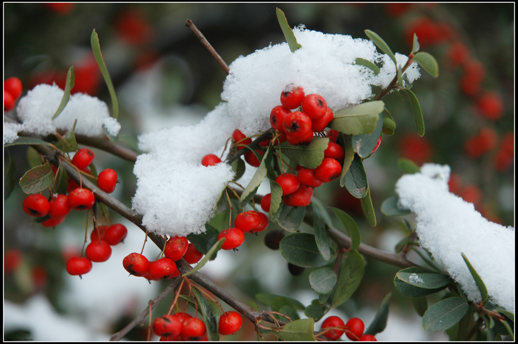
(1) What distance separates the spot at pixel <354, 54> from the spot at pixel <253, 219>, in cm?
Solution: 5.3 cm
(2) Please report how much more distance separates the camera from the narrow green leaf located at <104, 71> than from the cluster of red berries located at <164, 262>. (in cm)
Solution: 2.5 cm
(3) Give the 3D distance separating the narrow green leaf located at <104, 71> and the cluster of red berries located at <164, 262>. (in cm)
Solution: 6.4 cm
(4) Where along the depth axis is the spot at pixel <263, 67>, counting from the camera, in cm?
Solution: 12.6 cm
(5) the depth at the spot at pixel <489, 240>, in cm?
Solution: 13.2 cm
